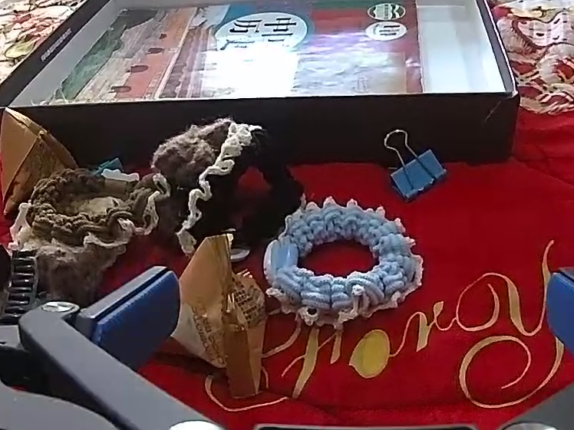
Q1. If you had to point to where the blue binder clip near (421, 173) isn't, would you point left or right of centre?
A1. left

Q2. Would a gripper nudging the blue binder clip straight to the image's vertical midline push it left or right?
A2. left

